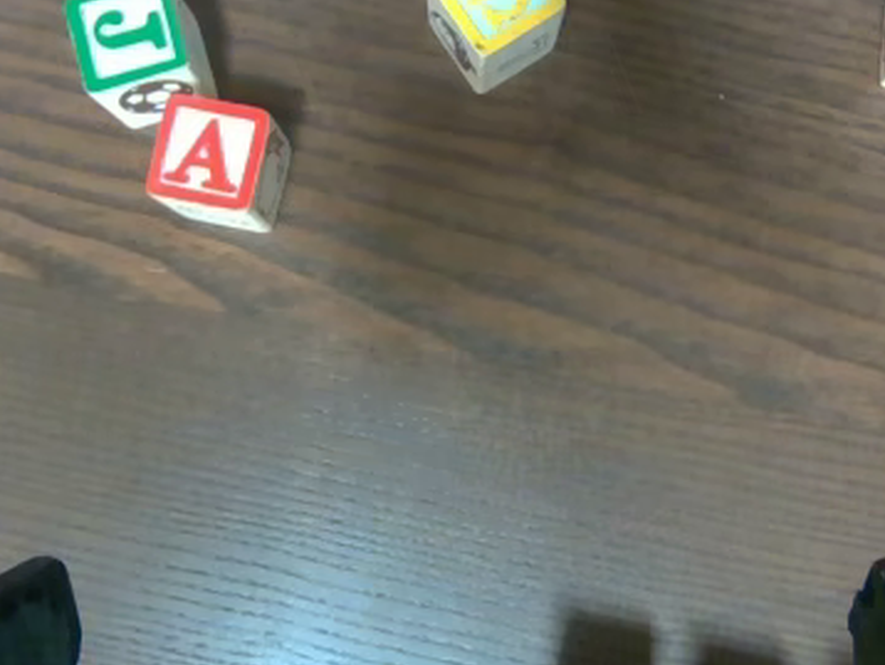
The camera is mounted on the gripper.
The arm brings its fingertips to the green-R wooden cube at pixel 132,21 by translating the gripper 9.2 centimeters to the left, 5.0 centimeters up and 17.0 centimeters forward.
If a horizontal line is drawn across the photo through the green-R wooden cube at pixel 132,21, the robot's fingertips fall below it.
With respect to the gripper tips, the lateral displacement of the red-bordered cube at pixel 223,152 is 6.5 centimeters to the left.
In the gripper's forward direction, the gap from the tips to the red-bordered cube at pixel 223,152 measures 15.0 centimeters.
